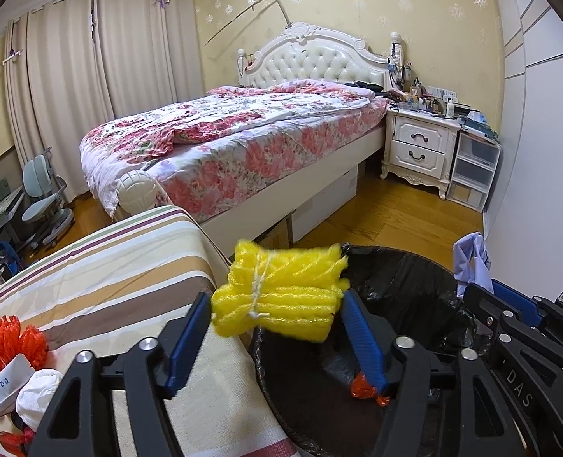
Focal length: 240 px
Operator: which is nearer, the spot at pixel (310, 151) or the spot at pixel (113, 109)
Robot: the spot at pixel (310, 151)
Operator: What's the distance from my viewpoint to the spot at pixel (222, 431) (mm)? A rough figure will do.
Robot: 97 mm
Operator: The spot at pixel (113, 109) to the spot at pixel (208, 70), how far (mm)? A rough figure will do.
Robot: 1402 mm
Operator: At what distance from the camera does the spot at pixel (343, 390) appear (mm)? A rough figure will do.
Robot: 260 mm
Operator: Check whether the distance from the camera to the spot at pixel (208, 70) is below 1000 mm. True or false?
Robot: false
